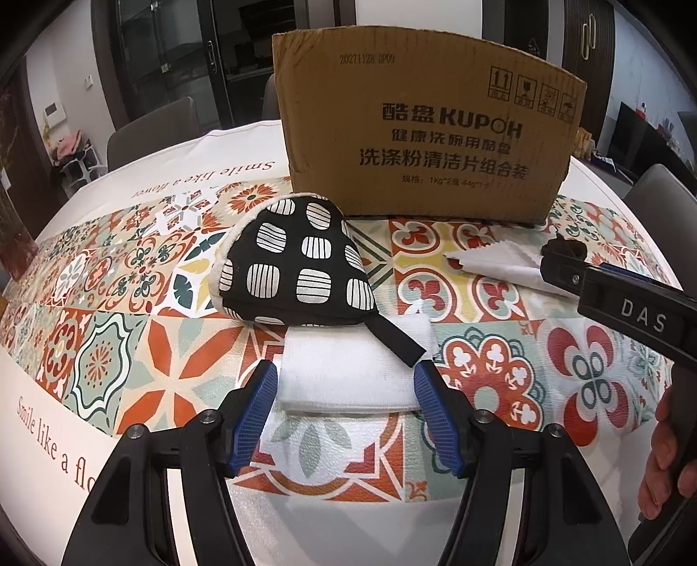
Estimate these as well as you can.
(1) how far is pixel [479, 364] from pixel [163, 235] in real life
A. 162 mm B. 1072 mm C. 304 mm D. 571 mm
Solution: C. 304 mm
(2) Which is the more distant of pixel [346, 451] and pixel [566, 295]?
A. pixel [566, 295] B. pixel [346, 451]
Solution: A. pixel [566, 295]
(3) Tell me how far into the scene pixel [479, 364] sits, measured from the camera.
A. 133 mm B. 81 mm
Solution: A. 133 mm
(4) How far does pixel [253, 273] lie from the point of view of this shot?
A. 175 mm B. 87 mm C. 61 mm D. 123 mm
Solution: D. 123 mm
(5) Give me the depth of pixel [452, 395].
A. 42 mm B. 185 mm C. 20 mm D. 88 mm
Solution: D. 88 mm
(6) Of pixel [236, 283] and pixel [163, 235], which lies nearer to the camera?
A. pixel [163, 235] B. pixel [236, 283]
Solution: B. pixel [236, 283]
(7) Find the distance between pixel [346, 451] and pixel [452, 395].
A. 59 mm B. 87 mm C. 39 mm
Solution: A. 59 mm
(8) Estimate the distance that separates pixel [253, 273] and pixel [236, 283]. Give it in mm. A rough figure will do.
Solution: 10 mm.
